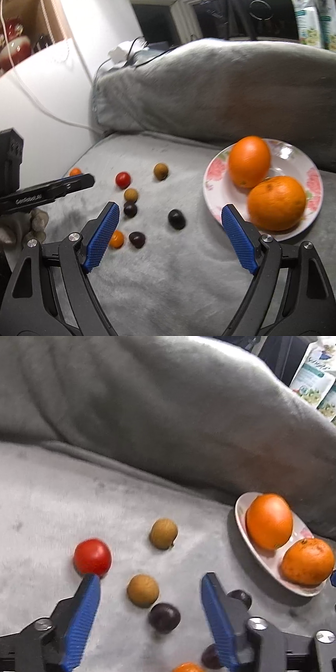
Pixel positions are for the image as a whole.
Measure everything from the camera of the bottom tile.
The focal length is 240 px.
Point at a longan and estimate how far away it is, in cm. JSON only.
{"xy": [142, 590], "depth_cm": 18.7}
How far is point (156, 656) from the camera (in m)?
0.165
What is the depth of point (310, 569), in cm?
23.7
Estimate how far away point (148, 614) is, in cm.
19.0
